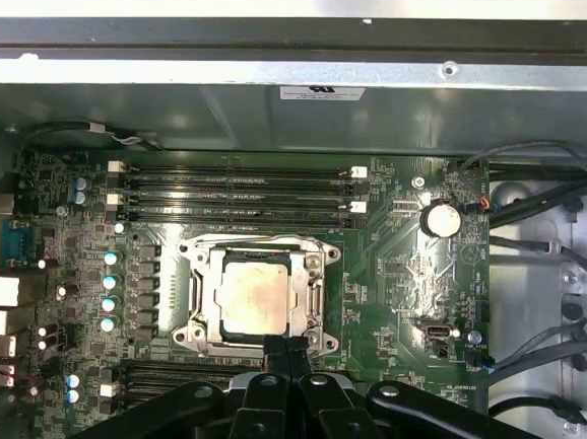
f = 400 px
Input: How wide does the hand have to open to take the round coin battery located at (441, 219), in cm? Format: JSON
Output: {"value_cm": 2.4}
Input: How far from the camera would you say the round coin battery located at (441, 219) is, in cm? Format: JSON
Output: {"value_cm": 24.4}
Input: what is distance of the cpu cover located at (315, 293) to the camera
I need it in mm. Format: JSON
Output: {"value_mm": 244}
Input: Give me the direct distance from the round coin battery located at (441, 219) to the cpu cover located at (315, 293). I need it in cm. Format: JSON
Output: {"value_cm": 8.9}
